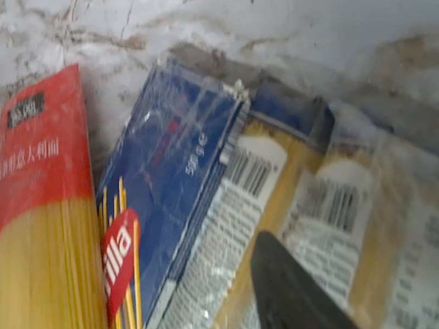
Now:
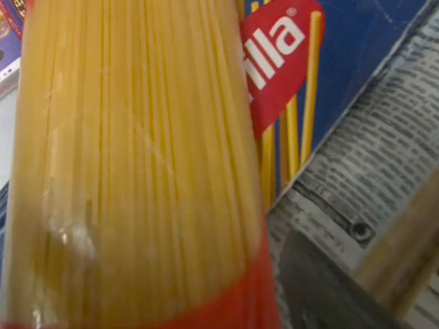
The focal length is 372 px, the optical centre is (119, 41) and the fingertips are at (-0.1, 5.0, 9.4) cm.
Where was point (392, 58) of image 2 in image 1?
[191, 240]
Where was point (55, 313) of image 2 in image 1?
out of view
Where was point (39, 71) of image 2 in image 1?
out of view
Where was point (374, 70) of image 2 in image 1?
[171, 256]
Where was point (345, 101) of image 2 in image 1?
[155, 284]
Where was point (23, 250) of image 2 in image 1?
out of view
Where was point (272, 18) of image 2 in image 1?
[117, 229]
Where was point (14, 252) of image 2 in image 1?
out of view
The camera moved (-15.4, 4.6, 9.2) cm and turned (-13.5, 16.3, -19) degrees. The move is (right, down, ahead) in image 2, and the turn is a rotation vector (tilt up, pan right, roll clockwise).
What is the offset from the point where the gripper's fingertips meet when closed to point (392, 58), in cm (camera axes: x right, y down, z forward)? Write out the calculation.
Same point in image 1: (191, 240)
Lens distortion: small
Without the rotation = (191, 240) rotated by (13.5, -16.3, 19) degrees = (35, 135)
Parallax in x = 35 - 392 = -357 px
Pixels from centre = 35 - 119 = -84 px
Depth = (focal length * move right - pixels from centre * move ahead) / parallax = (372 * (-15.4) - (-84) * 9.2) / (-357) = (-5728.8 - (-772.8)) / (-357) = -4956 / (-357) = 13.9 cm
Right of the camera = (x - centre x) * depth / focal length = (392 - 119) * 13.9 / 372 = 10.2 cm
Down from the camera = (y - centre y) * depth / focal length = (58 - 41) * 13.9 / 372 = 0.6 cm
From the fingertips = (right, down, depth) - fingertips = (10.2, 0.6, 13.9) - (-0.1, 5.0, 9.4) = (10.3, -4.4, 4.5) cm
Would the fingertips close on that exact spot? no
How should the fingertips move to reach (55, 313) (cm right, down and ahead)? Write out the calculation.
Same point in image 1: out of view, so can't triangulate
Depth by eye: about 9.8 cm
Right of the camera: about -1.7 cm
Down from the camera: about 6.7 cm
From the fingertips = (right, down, depth) - fingertips = (-1.7, 6.7, 9.8) - (-0.1, 5.0, 9.4) = (-1.6, 1.7, 0.4) cm
Would the fingertips close on that exact spot? maybe
